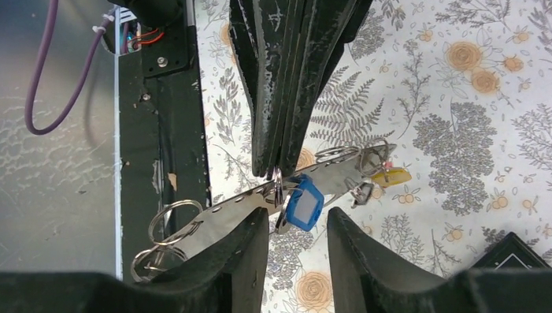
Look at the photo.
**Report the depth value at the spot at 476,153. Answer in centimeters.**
~36.4 centimeters.

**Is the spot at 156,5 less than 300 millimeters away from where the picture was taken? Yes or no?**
No.

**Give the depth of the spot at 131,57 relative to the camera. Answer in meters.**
~0.520 meters.

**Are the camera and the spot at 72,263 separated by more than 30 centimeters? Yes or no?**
Yes.

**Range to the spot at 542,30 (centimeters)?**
~38.5 centimeters.

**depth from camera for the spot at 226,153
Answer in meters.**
~0.440 meters.

